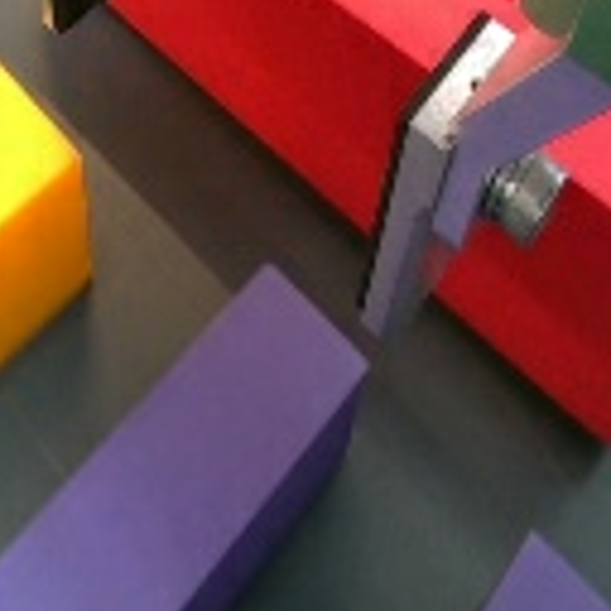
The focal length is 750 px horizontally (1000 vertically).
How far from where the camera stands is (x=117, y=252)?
0.691 ft

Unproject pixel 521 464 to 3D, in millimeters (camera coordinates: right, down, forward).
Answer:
(52, 29, 196)

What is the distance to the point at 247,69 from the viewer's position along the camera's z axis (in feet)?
0.717

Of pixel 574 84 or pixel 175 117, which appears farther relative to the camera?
pixel 175 117

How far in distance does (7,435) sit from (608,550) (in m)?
0.146

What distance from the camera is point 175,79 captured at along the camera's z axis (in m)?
0.244

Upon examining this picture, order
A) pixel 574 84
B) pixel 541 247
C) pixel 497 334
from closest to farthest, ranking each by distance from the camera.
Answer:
pixel 574 84, pixel 541 247, pixel 497 334

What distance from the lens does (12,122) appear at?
0.585 feet

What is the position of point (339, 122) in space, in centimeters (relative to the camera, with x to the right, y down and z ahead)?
(0.8, -3.7, 20.4)

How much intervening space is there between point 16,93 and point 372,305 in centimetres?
10.8

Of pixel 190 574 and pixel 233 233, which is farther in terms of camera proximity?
pixel 233 233

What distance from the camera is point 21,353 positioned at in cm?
19.2

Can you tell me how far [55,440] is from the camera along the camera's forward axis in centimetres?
18.3

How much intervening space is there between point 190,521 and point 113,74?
0.450 feet

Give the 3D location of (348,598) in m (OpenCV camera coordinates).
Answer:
(0.009, 0.050, 0.176)

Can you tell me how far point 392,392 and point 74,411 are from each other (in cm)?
8.2

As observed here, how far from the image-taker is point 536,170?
0.119 m

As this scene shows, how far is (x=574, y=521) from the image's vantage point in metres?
0.191

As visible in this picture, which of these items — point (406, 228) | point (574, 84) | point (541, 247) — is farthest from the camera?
point (541, 247)

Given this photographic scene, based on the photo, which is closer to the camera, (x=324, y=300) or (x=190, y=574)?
(x=190, y=574)

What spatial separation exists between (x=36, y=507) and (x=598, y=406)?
13.6 centimetres

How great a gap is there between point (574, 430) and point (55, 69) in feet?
0.577

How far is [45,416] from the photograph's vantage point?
0.185 meters
